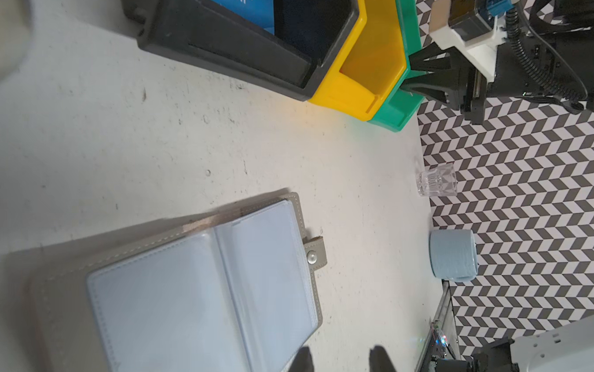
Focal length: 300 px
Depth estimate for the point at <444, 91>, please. 12.7 inches
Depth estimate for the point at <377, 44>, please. 11.9 inches
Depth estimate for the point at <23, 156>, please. 4.5 inches
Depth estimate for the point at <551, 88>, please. 10.3 inches
